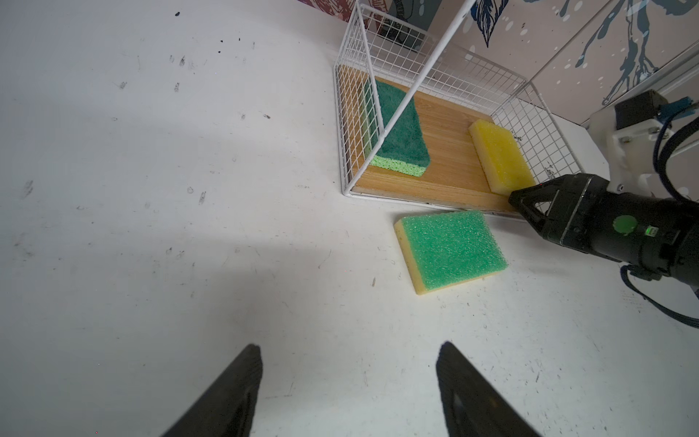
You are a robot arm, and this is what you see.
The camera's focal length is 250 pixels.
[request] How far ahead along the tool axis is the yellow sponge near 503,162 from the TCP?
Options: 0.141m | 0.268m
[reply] 0.268m
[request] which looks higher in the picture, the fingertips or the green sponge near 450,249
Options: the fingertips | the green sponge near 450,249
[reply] the green sponge near 450,249
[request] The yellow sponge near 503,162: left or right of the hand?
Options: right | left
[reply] right
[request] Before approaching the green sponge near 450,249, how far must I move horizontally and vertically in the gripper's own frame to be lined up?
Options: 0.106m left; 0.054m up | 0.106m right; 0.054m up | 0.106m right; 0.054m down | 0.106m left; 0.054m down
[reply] 0.106m right; 0.054m down
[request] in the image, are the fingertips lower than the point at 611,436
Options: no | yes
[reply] no
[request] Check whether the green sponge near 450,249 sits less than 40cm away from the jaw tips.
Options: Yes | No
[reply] Yes
